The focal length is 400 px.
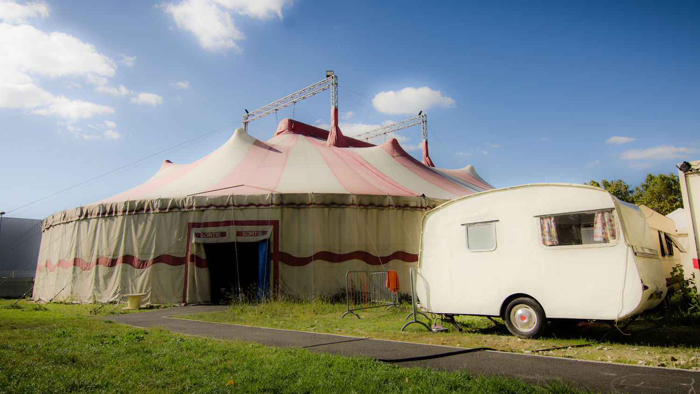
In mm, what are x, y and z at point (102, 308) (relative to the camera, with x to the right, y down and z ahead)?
(-7199, 3243, 11719)

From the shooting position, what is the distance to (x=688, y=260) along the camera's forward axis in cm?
1072

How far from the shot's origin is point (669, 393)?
3.52m

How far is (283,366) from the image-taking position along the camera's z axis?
4262 mm

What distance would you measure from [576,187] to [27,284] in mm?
24347

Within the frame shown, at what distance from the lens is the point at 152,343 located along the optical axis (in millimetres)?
5453

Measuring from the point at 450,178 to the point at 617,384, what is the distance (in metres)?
16.7

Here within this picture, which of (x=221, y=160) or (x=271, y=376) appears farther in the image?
(x=221, y=160)

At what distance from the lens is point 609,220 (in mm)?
5734

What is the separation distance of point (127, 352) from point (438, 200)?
11.4 m

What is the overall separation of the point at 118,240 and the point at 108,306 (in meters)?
2.31

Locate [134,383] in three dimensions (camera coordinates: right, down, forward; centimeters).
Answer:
(-198, 170, 369)

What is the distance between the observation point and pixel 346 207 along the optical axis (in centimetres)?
1305

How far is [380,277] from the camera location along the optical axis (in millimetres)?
11492

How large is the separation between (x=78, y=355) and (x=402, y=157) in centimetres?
1577

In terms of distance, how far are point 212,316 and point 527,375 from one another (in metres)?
7.38

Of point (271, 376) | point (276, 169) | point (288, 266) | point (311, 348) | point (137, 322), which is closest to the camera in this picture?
point (271, 376)

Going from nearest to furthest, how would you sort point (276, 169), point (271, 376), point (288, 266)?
point (271, 376) → point (288, 266) → point (276, 169)

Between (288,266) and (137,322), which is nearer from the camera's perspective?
(137,322)

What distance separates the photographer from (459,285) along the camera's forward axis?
700 centimetres

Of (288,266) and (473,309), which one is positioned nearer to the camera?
(473,309)

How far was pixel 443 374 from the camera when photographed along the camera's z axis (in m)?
3.96

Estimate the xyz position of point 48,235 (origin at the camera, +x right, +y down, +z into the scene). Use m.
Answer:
(-12.49, 1.59, 16.66)
